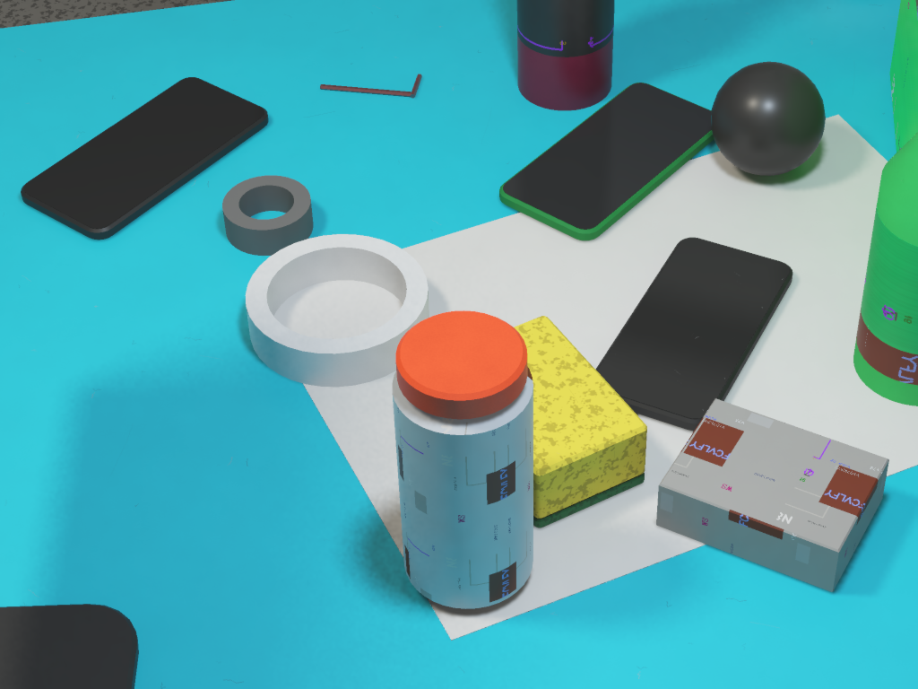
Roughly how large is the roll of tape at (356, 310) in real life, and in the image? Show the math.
True size: about 9.8 cm
Endpoints: (246, 310), (428, 310)
Apparent size = 428 - 246 = 182 px
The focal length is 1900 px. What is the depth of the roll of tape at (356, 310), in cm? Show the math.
Distance from the camera = focal length * true size / apparent size = 1900 * 9.8 / 182 = 102.3 cm
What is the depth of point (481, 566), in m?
0.867
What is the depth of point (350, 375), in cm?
100.4
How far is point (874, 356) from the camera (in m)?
0.981
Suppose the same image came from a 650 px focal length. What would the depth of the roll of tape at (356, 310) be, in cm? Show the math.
Distance from the camera = focal length * true size / apparent size = 650 * 9.8 / 182 = 35.0 cm
